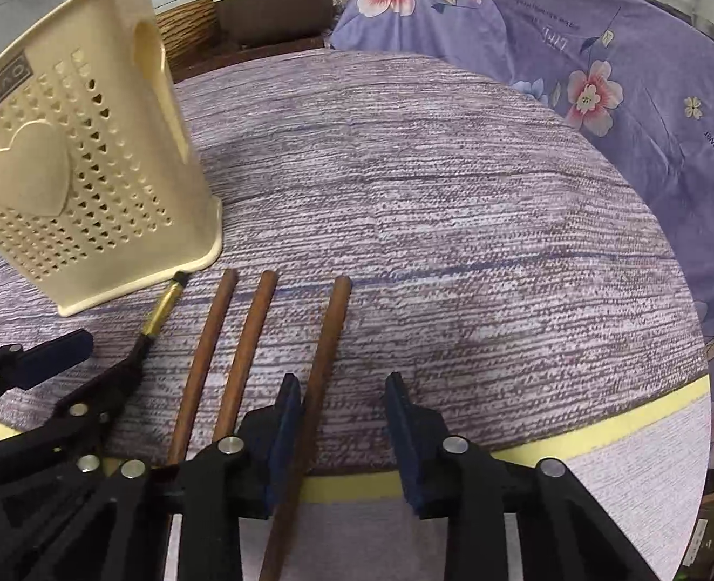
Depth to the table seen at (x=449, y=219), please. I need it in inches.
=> 7.0 in
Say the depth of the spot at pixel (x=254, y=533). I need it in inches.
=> 3.7 in
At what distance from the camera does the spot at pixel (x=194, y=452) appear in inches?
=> 4.5 in
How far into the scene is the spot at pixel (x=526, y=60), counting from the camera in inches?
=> 22.1 in
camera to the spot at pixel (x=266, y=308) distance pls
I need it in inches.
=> 5.9 in
